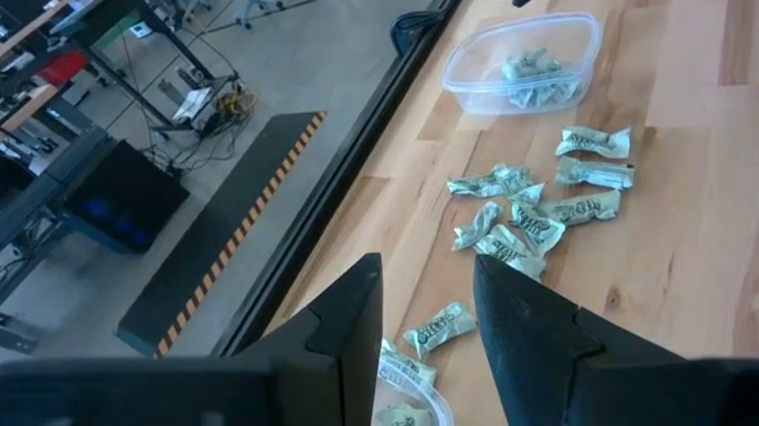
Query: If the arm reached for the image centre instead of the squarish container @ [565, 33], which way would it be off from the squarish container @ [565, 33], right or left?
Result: left
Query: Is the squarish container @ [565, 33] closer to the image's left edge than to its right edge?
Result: no
